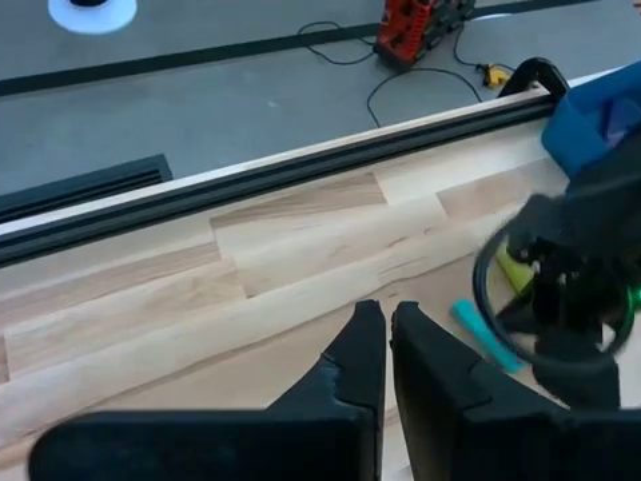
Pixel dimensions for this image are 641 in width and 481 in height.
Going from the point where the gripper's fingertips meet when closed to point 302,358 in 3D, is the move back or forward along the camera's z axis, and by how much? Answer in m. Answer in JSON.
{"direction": "forward", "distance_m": 0.259}

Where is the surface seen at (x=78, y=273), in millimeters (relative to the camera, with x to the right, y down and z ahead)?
(-207, 28, 383)

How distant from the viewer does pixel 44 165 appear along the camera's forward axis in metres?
1.382

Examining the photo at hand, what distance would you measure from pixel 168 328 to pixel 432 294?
0.235 m

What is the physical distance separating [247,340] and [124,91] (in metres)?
1.443

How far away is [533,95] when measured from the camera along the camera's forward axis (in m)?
0.510

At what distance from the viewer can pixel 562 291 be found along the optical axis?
0.292 meters

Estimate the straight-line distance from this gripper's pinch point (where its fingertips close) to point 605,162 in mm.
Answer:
192

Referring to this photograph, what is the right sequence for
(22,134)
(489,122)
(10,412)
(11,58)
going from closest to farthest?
1. (10,412)
2. (489,122)
3. (22,134)
4. (11,58)

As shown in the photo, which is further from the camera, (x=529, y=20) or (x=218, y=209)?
(x=529, y=20)

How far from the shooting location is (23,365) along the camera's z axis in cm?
34.9

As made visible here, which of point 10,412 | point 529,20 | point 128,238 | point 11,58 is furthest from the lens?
point 529,20

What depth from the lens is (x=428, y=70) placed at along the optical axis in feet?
5.623

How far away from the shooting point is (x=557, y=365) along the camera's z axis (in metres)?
0.259

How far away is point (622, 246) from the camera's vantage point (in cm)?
21.5

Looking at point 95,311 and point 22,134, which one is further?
point 22,134

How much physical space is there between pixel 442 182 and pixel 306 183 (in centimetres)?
14.6

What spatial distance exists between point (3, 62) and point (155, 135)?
0.599 meters

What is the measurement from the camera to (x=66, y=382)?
0.346 meters

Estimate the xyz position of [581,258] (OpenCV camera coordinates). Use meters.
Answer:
(0.166, 0.012, 0.263)

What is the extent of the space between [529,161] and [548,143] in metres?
0.031

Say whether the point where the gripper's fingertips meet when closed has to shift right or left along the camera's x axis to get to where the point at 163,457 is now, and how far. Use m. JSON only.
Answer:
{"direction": "left", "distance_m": 0.031}

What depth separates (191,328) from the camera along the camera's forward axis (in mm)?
372

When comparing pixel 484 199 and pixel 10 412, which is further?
pixel 484 199

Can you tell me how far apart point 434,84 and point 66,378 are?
165.2 cm

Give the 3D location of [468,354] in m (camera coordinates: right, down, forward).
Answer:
(0.026, 0.020, 0.073)

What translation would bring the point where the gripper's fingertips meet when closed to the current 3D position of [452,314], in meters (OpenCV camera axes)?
(0.105, 0.049, 0.287)
